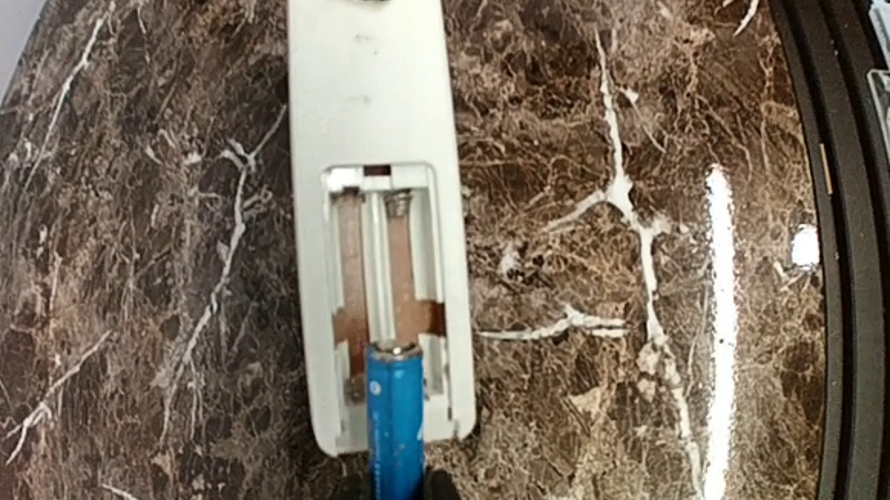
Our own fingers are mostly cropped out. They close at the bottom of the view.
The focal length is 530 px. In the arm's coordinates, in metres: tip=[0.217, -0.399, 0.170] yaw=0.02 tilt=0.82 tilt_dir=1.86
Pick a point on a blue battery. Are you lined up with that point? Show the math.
Blue battery: pixel (396, 434)
Spot straight below the gripper: (398, 492)
Error right in the image ≈ 0.003 m
Error up in the image ≈ 0.013 m
Image right, in the arm's axes = (cos(yaw), sin(yaw)) = (cos(0.02), sin(0.02)) = (1.000, 0.020)
Image up, in the arm's axes = (-sin(yaw), cos(yaw)) = (-0.020, 1.000)
Move = error right × image right + error up × image up = 0.003 × (1.000, 0.020) + 0.013 × (-0.020, 1.000) = (0.003, 0.013) m
Goal = tip + move = (0.217, -0.399) + (0.003, 0.013) = (0.220, -0.386) m
Length of the move = √(0.003² + 0.013²) = 0.013 m
Lined up (within 0.02 m)? 0.013 < 0.02, so yes
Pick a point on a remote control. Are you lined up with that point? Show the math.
Remote control: pixel (369, 74)
Spot straight below the gripper: (398, 492)
Error right in the image ≈ 0.000 m
Error up in the image ≈ 0.084 m
Image right, in the arm's axes = (cos(yaw), sin(yaw)) = (cos(0.02), sin(0.02)) = (1.000, 0.020)
Image up, in the arm's axes = (-sin(yaw), cos(yaw)) = (-0.020, 1.000)
Move = error right × image right + error up × image up = 0.000 × (1.000, 0.020) + 0.084 × (-0.020, 1.000) = (-0.002, 0.084) m
Goal = tip + move = (0.217, -0.399) + (-0.002, 0.084) = (0.215, -0.315) m
Length of the move = √((-0.002)² + 0.084²) = 0.084 m
Lined up (within 0.02 m)? 0.084 ≥ 0.02, so no
